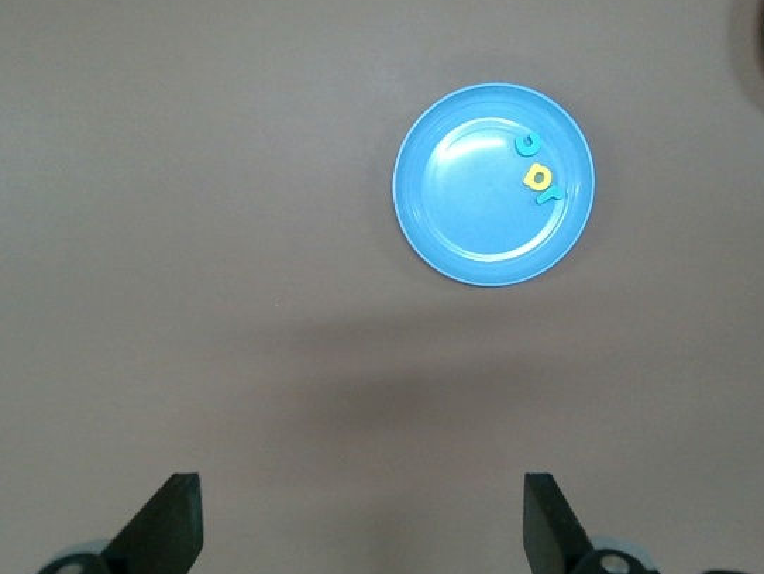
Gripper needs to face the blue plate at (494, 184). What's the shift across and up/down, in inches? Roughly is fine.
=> 4 right; 5 up
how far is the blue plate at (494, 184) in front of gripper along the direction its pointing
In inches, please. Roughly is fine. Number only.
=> 16
